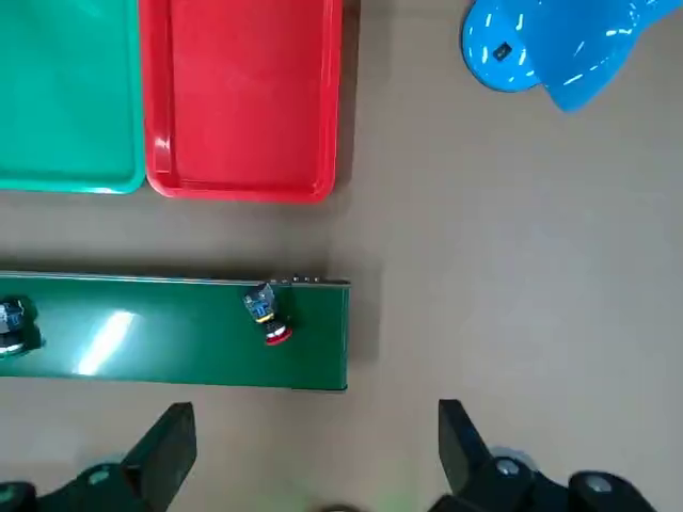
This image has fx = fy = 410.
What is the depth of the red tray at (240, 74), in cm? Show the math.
Real span: about 26.0 cm
Opposite edges: (144, 101), (337, 101)
Apparent span = 337 - 144 = 193 px
Depth = focal length * real span / apparent span = 410 * 26.0 / 193 = 55.2 cm
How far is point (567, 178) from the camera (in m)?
0.59
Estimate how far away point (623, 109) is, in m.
0.57
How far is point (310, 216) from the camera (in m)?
0.61
